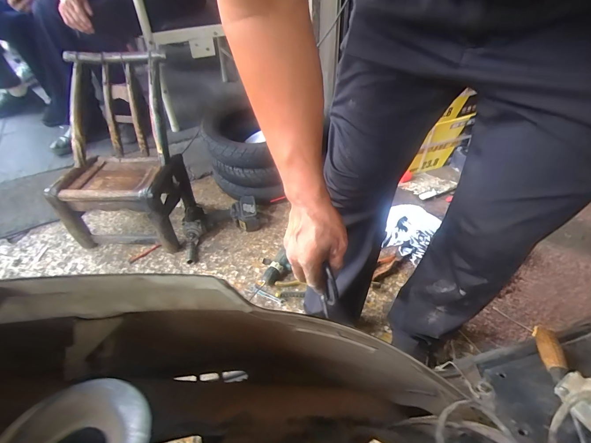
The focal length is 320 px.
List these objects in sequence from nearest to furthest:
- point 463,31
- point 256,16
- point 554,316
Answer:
1. point 256,16
2. point 463,31
3. point 554,316

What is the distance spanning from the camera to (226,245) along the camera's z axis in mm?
1046

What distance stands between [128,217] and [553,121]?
3.980 ft

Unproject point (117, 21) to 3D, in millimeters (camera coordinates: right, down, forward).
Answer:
(-627, -706, 1131)

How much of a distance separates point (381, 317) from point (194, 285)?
719 mm

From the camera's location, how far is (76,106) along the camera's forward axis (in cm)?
102.0

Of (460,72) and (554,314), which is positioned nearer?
(460,72)

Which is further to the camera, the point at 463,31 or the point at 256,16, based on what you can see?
the point at 463,31

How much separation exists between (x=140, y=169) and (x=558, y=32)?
1.031 metres

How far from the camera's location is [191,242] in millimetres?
1040

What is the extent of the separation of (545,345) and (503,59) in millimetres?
439

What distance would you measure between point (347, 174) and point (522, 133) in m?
0.227

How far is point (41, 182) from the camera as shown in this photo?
112.5 cm

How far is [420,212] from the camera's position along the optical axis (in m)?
1.003

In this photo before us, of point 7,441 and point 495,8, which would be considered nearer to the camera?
point 7,441

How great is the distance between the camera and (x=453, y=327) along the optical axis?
1.991 ft

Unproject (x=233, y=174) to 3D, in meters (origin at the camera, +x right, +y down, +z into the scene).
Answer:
(-0.214, -0.162, 1.097)

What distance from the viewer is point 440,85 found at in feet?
1.440

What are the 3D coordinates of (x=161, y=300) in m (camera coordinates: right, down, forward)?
(-0.096, 0.057, 0.229)

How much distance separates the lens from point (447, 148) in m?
1.222

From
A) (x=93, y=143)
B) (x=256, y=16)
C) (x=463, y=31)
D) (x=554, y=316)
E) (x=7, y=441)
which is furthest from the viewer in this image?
(x=93, y=143)

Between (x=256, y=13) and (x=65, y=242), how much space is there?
1094 millimetres

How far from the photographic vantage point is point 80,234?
3.117 ft
